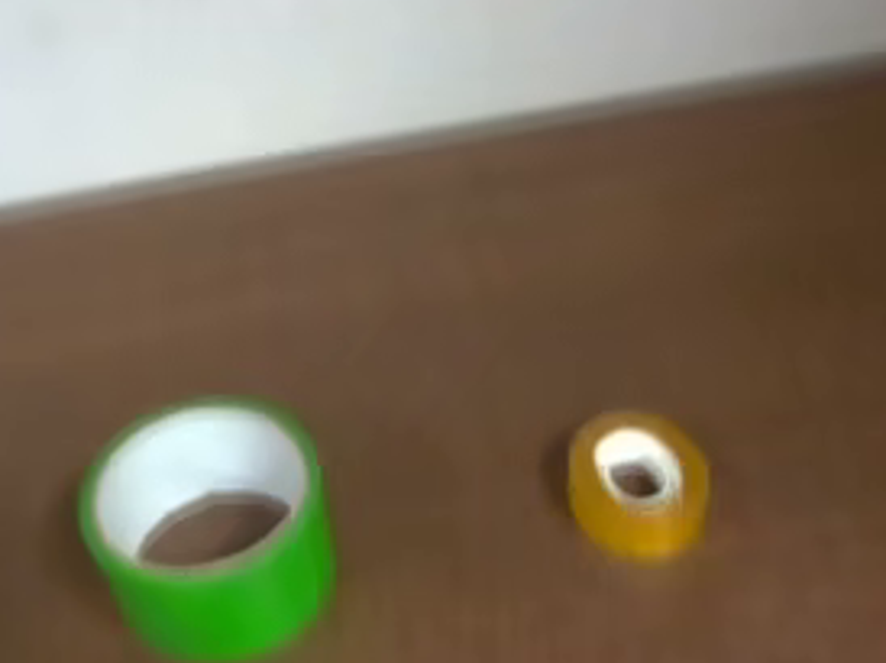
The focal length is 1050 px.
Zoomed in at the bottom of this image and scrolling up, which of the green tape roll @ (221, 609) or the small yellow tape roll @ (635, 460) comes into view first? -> the green tape roll
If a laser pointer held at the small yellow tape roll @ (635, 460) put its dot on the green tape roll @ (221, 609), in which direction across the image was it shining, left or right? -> left
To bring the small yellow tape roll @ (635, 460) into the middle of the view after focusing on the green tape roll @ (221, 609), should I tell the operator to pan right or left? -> right
